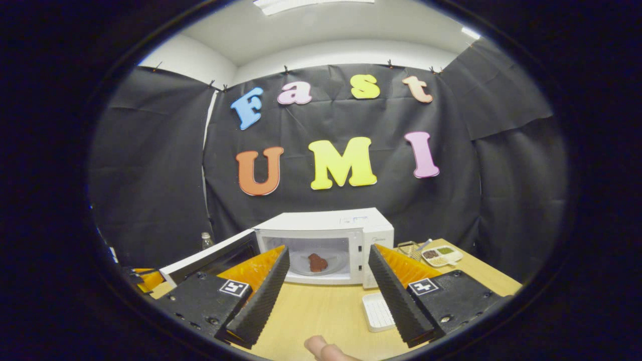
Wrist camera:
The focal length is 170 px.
How much distance separates the camera from the spot at 333,249 in m? Number only. 0.677
closer to camera: the spot at 281,137 or the spot at 363,248? spot at 363,248
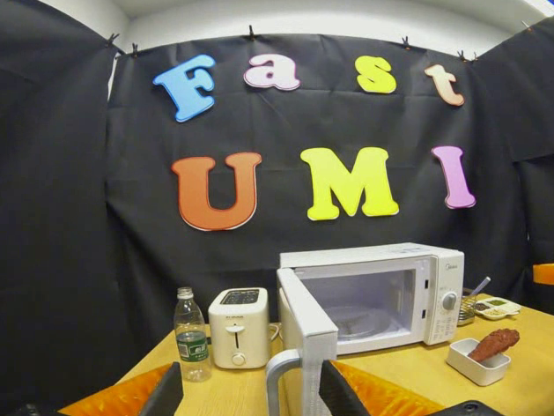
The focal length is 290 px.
How much distance separates the camera from the spot at 151,198 in m? Number only. 0.878
closer to camera: the spot at 268,175 or the spot at 139,404? spot at 139,404
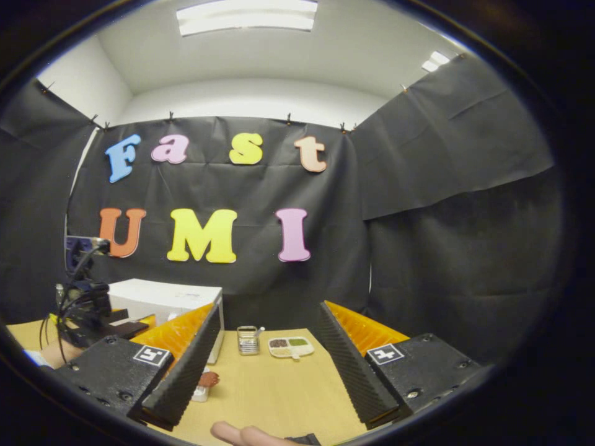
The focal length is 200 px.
How much distance separates the camera from the spot at 305,97 in m? Number only. 1.693
closer to camera: the spot at 405,281 or the spot at 141,115? spot at 405,281
